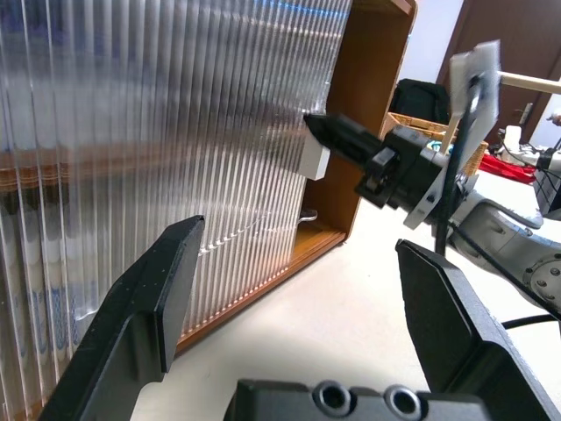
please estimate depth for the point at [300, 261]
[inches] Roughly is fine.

15

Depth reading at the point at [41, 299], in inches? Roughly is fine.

6

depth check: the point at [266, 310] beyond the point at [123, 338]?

yes

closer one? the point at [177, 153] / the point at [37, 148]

point at [37, 148]

